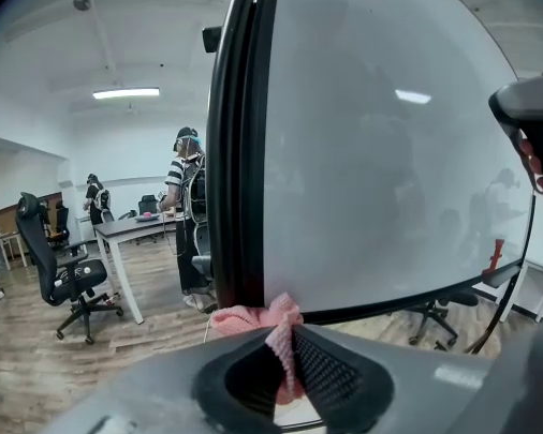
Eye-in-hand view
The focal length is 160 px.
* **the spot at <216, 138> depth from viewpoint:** 112 mm
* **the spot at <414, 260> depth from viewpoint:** 165 mm
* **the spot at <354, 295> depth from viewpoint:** 157 mm
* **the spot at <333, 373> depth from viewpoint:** 51 mm
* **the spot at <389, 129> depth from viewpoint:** 141 mm
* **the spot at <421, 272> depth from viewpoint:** 168 mm
